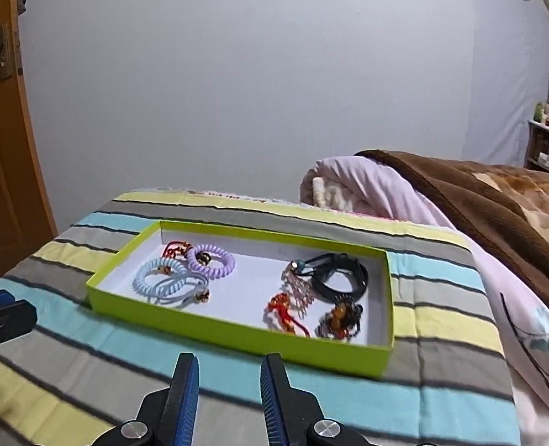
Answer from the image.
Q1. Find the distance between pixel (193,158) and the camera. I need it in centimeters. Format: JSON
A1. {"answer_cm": 137.7}

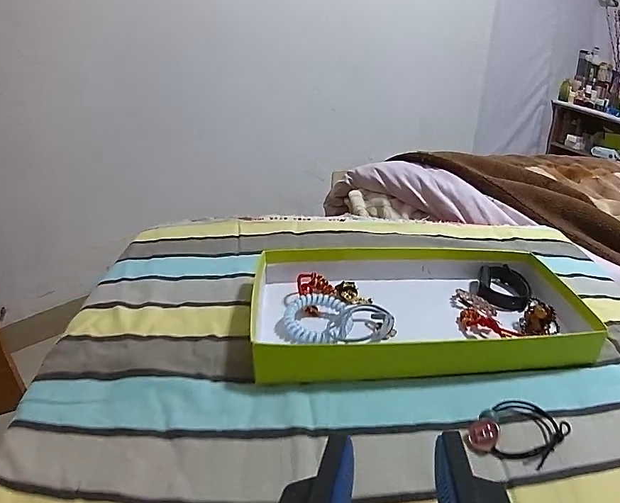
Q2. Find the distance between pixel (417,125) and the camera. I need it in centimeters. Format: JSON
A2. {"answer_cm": 174.5}

